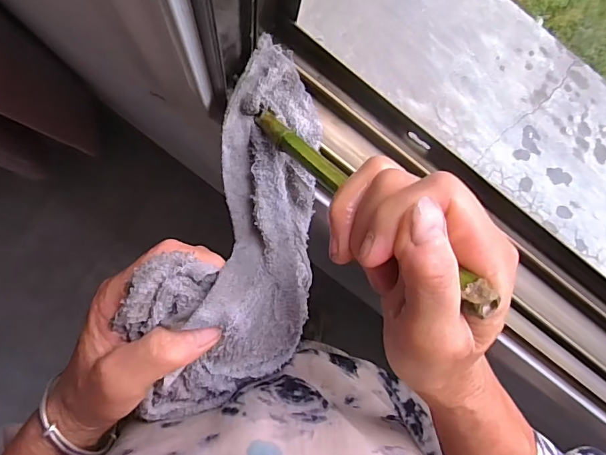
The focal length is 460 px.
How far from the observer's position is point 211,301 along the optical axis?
0.227m

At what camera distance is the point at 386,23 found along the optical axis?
0.328 m

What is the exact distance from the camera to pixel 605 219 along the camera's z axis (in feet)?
1.118

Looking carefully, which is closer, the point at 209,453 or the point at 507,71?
the point at 209,453

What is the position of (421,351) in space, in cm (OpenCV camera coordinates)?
(4.7, 4.9, 18.3)

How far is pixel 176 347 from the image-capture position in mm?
227

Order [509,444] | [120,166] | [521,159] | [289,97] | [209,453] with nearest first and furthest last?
1. [209,453]
2. [509,444]
3. [289,97]
4. [521,159]
5. [120,166]

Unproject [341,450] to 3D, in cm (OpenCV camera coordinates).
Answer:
(1.9, 10.9, 22.4)

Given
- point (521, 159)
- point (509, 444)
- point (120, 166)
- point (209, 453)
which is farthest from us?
point (120, 166)

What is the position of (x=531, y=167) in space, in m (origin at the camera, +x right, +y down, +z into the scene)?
(0.168, -0.044, 0.337)

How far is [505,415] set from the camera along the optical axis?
24.3 centimetres

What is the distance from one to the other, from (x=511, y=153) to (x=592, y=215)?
78 millimetres

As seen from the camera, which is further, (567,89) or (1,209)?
(1,209)

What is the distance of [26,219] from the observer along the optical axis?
121.8 centimetres

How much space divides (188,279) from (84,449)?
0.418ft

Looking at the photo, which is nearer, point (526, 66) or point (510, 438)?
point (510, 438)

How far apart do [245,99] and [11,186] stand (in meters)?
1.145

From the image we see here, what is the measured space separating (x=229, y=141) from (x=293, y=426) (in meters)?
0.169

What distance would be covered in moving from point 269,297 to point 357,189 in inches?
3.02

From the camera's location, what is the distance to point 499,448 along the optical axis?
0.791 feet

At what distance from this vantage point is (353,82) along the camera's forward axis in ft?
1.020

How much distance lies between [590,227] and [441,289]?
232 millimetres

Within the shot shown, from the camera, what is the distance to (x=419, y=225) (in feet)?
0.567
